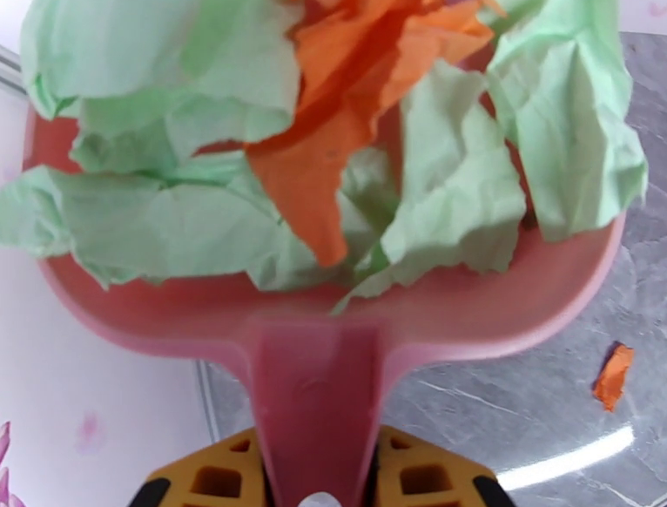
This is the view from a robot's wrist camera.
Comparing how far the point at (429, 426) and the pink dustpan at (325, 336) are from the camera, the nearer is the pink dustpan at (325, 336).
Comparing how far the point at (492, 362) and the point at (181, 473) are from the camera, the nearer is the point at (181, 473).
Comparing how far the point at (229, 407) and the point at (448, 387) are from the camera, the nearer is the point at (448, 387).
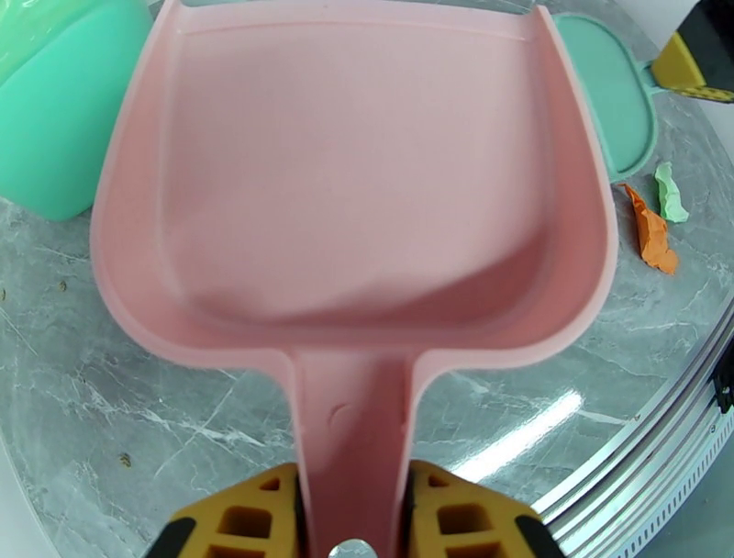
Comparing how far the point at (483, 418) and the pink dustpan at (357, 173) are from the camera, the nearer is the pink dustpan at (357, 173).
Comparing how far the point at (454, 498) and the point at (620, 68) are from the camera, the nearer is the point at (454, 498).
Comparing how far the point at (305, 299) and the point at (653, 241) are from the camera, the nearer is the point at (305, 299).
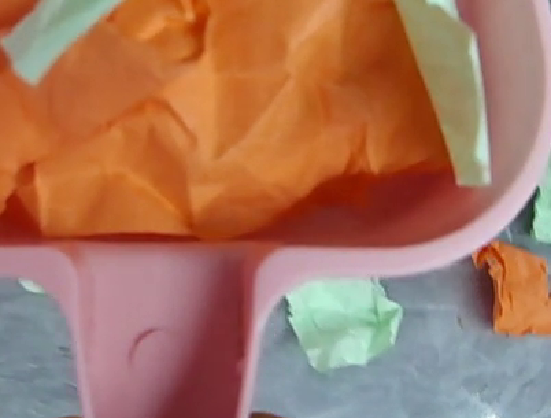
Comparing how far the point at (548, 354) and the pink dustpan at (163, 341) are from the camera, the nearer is the pink dustpan at (163, 341).
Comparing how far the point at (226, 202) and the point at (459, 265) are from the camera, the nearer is the point at (226, 202).
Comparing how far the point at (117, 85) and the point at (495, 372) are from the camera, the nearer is the point at (117, 85).
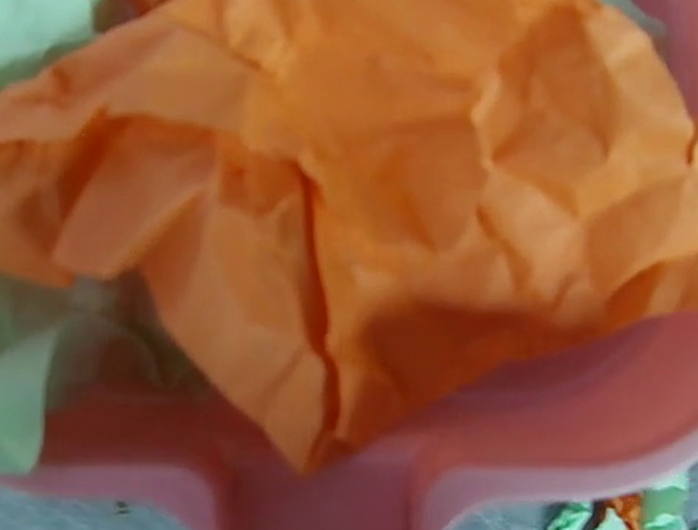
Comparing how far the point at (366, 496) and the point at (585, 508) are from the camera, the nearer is the point at (366, 496).
